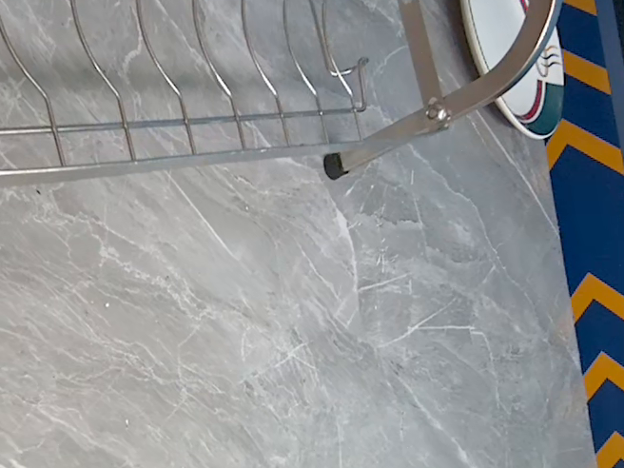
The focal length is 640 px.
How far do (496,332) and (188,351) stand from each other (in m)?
0.344

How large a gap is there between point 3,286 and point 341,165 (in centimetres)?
25.0

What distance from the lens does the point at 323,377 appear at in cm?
39.7

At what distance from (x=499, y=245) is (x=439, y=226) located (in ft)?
0.333

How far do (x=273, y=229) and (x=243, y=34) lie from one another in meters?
0.113

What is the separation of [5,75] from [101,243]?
0.262 feet

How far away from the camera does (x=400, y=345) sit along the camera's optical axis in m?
0.469

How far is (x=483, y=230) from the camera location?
1.993 feet

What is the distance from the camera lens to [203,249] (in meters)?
0.344

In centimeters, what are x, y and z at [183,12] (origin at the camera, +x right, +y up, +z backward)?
(-7.5, 11.3, -37.3)

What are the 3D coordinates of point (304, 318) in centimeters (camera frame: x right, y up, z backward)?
(-0.7, -4.9, -39.6)

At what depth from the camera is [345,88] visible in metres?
0.486

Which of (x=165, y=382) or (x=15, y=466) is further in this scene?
(x=165, y=382)

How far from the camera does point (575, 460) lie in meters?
0.660

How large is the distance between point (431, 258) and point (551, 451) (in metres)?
0.233

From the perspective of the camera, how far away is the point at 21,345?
24.9 centimetres

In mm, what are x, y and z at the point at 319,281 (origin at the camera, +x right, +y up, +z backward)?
(1, -29, -414)

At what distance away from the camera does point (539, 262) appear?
27.12 inches

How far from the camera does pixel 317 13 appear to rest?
0.480m
